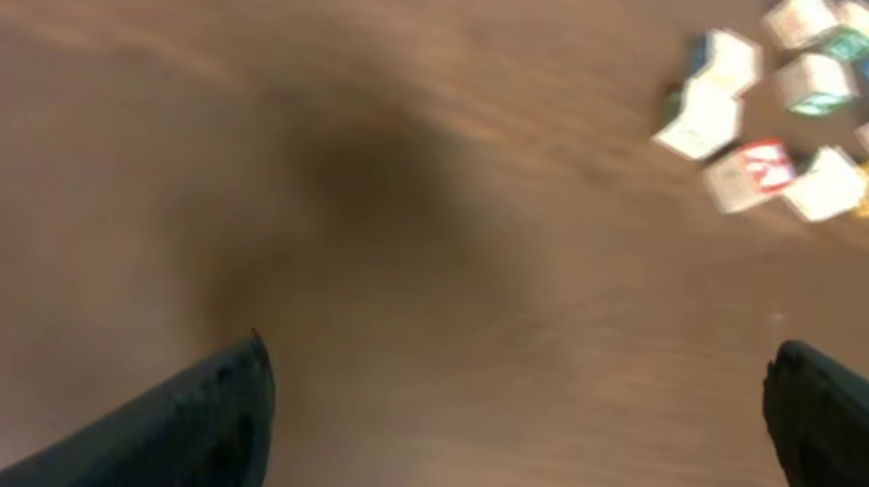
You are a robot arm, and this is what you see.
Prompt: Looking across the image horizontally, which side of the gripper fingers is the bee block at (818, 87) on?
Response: Right.

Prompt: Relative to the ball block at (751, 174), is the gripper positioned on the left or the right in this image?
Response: Left.

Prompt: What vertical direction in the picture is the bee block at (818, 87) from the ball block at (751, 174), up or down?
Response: Up.

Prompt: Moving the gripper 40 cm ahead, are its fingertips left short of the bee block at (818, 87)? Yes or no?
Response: No.

